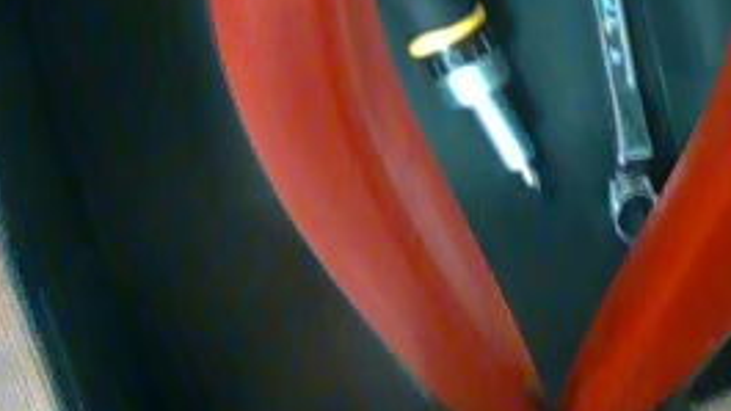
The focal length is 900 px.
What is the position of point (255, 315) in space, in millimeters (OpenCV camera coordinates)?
(-30, 32, 278)

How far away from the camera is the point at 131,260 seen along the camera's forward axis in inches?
10.64

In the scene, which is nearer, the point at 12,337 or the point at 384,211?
the point at 384,211

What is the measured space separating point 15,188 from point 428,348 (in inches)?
5.70

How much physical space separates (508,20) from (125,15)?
0.362 feet

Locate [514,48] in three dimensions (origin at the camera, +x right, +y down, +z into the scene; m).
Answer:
(0.047, -0.049, 0.276)

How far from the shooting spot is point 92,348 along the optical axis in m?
0.222

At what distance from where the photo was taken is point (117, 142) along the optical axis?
0.265 m

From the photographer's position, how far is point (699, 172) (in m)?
0.068

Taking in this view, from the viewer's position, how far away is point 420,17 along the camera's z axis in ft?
0.815

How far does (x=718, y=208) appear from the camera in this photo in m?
0.066

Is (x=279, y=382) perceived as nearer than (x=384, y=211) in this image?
No

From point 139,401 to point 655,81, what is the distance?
17.9 cm

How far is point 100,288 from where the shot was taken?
25.4cm

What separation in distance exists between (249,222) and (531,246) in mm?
87

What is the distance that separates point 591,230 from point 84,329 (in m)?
0.153

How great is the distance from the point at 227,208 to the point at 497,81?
86 mm

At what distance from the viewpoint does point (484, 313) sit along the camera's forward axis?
0.077 metres

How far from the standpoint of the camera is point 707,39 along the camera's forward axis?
246 mm

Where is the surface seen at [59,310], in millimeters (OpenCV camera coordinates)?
(-61, 21, 203)
